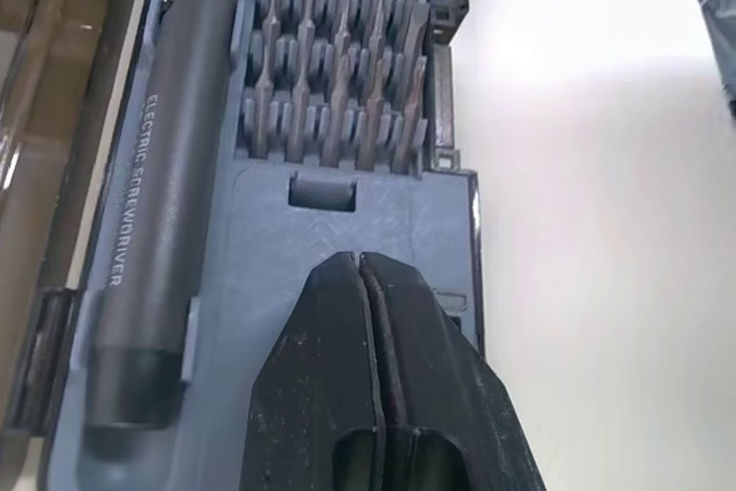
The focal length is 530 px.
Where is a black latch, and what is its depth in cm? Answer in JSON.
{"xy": [46, 341], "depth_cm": 10.8}
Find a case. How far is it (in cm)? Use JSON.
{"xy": [10, 56], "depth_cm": 13.7}
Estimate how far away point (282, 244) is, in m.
0.112
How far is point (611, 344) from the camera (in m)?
0.132
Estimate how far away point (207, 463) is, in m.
0.095
